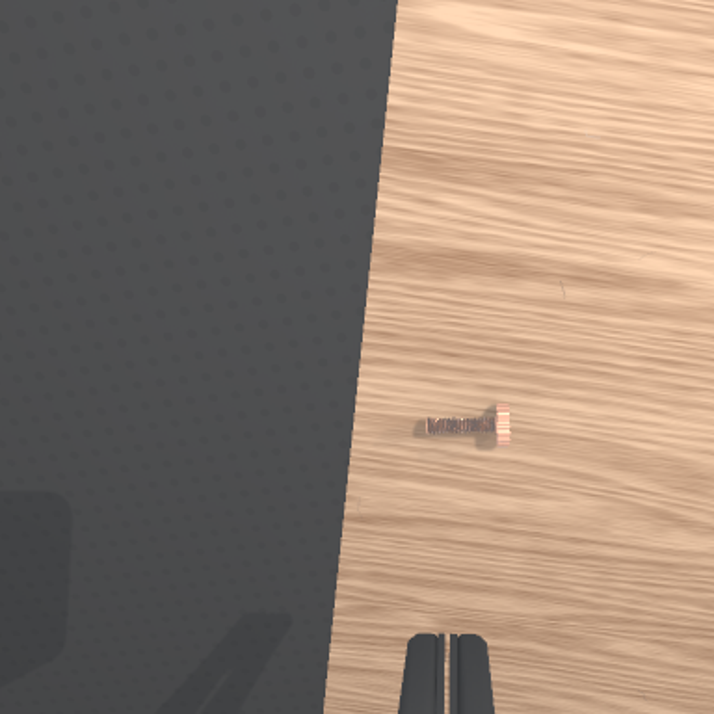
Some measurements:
is it lined up with the bolt at (476, 424) within 3 centimetres or not
(yes/no)
Answer:
yes
How far should I advance the hand so its fingertips are level with the point at (553, 51)?
Answer:
11.3 centimetres
Tell me the distance from the viewpoint to the bolt at (476, 424).
Answer:
24.9 centimetres
State the lateral offset of the point at (698, 646) with respect to the gripper tips.
Answer:
9.9 centimetres to the right
How far ahead of your fingertips is the point at (698, 646), counting only the way the gripper faces?
Answer:
11.0 centimetres
How far do I need to slide sideways to line up with the point at (553, 51)?
Answer:
2.7 centimetres to the right
In 3D, how far are the fingertips from the point at (175, 181)?
Answer:
15.5 centimetres
